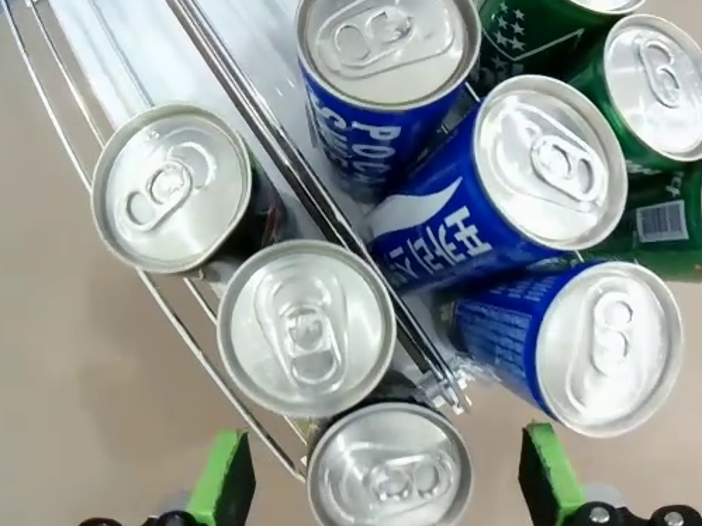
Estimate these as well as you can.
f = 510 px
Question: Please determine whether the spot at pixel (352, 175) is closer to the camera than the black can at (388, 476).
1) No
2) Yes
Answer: 1) No

